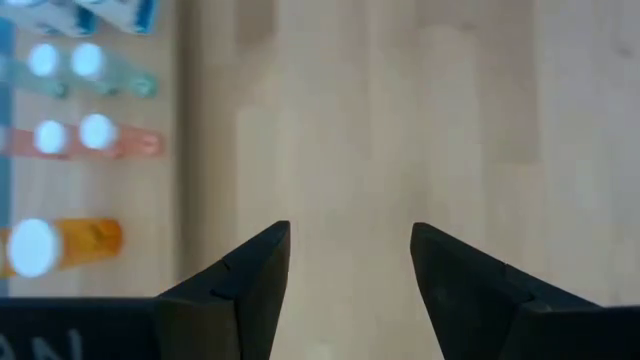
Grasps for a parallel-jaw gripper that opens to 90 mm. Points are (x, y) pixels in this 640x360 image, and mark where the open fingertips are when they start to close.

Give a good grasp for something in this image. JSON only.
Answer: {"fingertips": [[108, 100], [129, 47]]}

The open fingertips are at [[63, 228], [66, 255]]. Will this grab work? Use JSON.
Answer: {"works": false, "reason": "too_narrow"}

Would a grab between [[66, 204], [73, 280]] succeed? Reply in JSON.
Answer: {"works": true}

